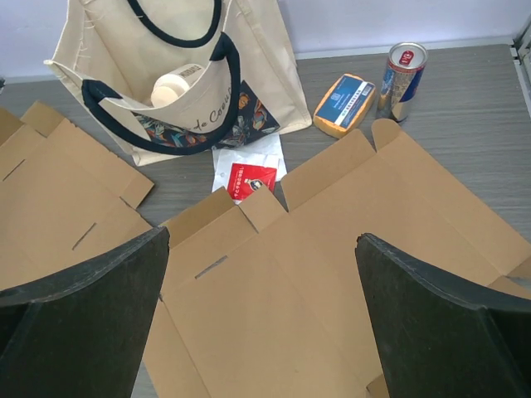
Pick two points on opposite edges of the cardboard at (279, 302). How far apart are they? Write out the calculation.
Real span ~ 55.0 cm
Edges: (145, 362), (490, 210)
Apparent span = sqrt((490 - 145)**2 + (362 - 210)**2) = 377 px
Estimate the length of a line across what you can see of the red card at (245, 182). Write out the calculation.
Real span ~ 7.6 cm
Edges: (229, 180), (273, 186)
Apparent span = sqrt((273 - 229)**2 + (186 - 180)**2) = 44 px
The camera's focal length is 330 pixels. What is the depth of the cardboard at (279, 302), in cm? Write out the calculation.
Distance from the camera = focal length * real span / apparent span = 330 * 55.0 / 377 = 48.1 cm
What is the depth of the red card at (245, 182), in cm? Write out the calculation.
Distance from the camera = focal length * real span / apparent span = 330 * 7.6 / 44 = 57.0 cm
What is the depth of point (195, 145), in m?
0.463
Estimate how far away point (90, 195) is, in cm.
60.4
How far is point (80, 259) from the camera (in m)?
0.553
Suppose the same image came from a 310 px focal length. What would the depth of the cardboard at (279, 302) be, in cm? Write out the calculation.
Distance from the camera = focal length * real span / apparent span = 310 * 55.0 / 377 = 45.2 cm
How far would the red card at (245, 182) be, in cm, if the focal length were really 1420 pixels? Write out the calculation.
Distance from the camera = focal length * real span / apparent span = 1420 * 7.6 / 44 = 245.3 cm
